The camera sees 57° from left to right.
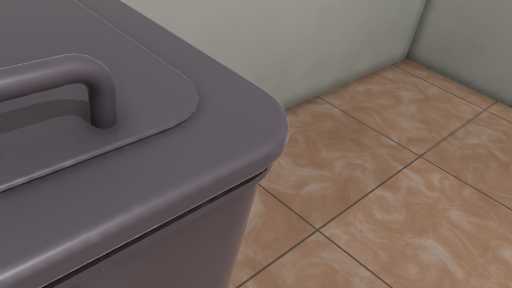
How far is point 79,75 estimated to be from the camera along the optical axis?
0.154 meters

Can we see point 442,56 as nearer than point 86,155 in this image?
No

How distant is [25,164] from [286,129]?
0.332 feet

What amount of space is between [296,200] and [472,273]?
0.347 metres

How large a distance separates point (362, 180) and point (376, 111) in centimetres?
32.3

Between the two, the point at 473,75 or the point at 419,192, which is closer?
the point at 419,192

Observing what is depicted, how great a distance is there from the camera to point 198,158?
173mm

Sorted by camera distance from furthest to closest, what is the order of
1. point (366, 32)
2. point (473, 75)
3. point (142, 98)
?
point (473, 75), point (366, 32), point (142, 98)

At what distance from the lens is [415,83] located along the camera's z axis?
1463mm

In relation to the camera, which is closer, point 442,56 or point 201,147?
point 201,147

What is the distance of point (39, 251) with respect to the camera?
0.427 ft

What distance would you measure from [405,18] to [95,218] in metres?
1.470

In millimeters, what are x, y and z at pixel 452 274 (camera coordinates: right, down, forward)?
(353, 234, 840)

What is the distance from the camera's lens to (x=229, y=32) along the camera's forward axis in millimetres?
922

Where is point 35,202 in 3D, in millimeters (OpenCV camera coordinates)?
(-68, 18, 144)

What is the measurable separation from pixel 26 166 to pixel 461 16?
4.986 feet

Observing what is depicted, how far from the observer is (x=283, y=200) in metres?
0.934

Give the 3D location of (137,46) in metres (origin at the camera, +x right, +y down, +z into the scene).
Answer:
(-0.059, -0.049, 0.233)

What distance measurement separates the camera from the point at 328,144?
1118mm

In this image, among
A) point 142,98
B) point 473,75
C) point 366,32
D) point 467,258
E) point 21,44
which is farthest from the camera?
point 473,75

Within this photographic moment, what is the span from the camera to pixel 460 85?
1.500 metres

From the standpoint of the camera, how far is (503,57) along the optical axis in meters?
1.391

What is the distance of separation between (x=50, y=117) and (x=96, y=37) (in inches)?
2.90
